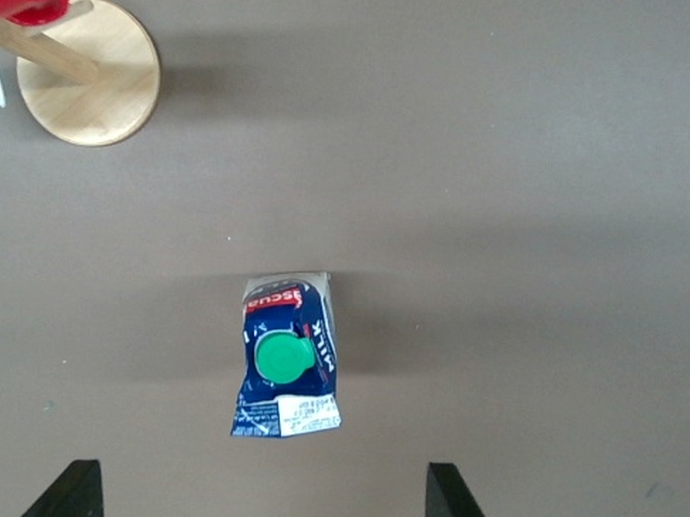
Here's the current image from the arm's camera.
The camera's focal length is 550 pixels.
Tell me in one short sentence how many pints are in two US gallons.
There are 16 US pints in two US gallons.
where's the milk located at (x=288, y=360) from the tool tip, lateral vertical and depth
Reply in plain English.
Approximately 0.4 centimeters to the right, 0.2 centimeters up and 17.8 centimeters forward.
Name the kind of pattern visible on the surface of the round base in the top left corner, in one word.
Woodgrain
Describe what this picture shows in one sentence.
A blue milk carton with a green cap sits on a plain grey-brown surface, with part of a round-based wooden stand in the top left corner and two dark gripper fingers at the bottom edge.
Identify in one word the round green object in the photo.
Cap
